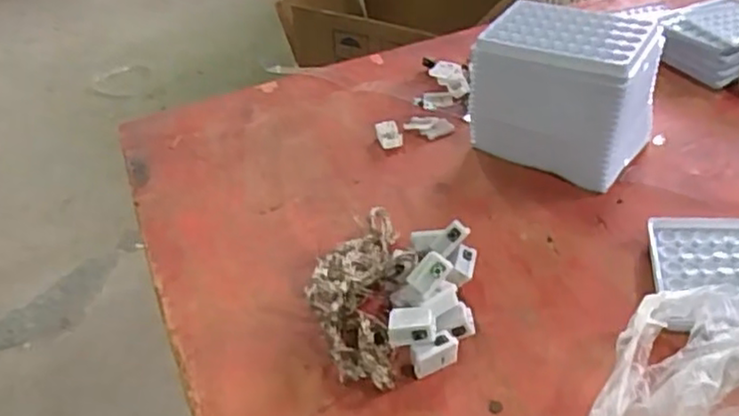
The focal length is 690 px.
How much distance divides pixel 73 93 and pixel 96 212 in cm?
46.6

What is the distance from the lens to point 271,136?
0.63m

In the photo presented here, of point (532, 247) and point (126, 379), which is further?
point (126, 379)

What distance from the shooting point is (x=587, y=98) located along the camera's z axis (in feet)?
1.61

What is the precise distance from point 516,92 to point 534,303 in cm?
17.4

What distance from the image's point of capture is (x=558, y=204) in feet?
1.69

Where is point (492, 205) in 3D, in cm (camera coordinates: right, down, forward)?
(9.6, -0.2, 52.6)

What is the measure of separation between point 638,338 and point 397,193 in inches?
9.79

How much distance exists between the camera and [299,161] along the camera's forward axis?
599 millimetres

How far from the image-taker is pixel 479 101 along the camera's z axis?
557 millimetres

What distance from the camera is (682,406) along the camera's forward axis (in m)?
0.31

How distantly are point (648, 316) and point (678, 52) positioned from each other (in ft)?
1.20

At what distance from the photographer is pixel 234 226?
54.0 centimetres

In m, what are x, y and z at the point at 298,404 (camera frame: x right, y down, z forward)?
(-0.038, 0.111, 0.407)

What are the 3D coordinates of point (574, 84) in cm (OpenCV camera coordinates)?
(15.2, -9.1, 49.1)

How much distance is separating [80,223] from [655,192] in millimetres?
1148

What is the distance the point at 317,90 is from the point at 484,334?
346 mm

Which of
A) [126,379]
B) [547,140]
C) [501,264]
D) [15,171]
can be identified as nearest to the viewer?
[501,264]

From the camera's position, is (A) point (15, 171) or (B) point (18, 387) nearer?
(B) point (18, 387)

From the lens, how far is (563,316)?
432 mm

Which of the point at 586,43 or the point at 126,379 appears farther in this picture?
the point at 126,379

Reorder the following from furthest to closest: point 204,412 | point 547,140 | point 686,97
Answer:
1. point 686,97
2. point 547,140
3. point 204,412

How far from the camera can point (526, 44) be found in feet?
1.67
